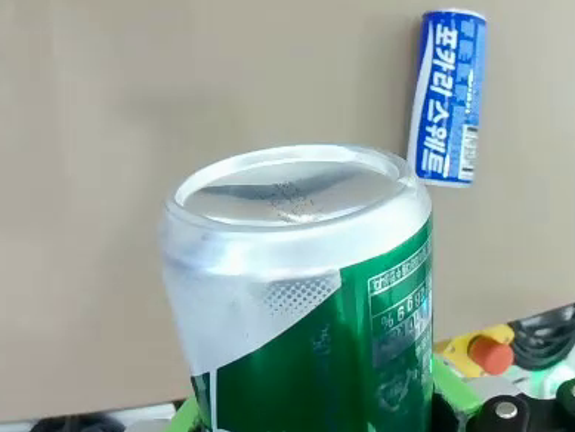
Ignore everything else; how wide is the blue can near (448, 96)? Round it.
Something like 5 cm.
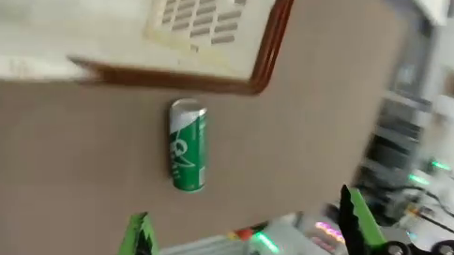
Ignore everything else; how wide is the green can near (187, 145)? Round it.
Something like 5 cm.
